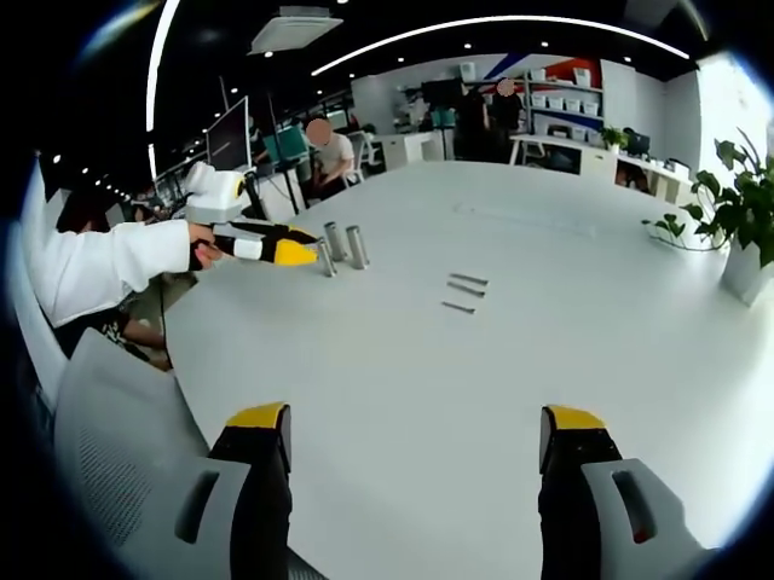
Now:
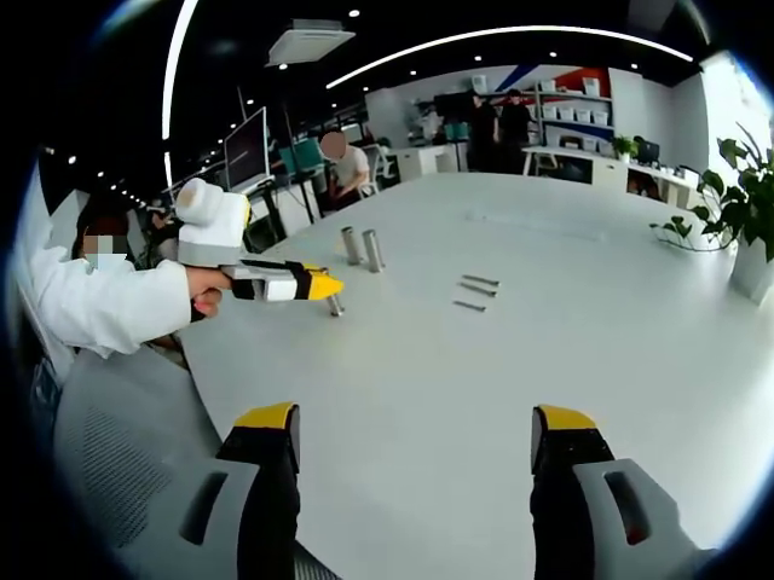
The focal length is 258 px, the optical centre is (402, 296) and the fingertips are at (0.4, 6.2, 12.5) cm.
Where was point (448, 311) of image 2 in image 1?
[436, 310]
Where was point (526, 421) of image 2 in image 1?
[530, 421]
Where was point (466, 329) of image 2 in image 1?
[455, 328]
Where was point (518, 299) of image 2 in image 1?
[507, 297]
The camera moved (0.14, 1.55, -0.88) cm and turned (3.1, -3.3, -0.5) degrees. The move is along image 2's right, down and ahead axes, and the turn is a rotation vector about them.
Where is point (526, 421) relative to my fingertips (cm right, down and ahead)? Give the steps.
Match in image 1: (530, 421)
Lens distortion: too large to triangulate
Depth by eye ≈ 16.5 cm
Right of the camera ≈ 9.6 cm
Down from the camera ≈ 9.6 cm
From the fingertips = (right, down, depth) - fingertips = (9.6, 9.6, 16.5) - (0.4, 6.2, 12.5) = (9.2, 3.4, 4.0) cm
Between the fingers? no
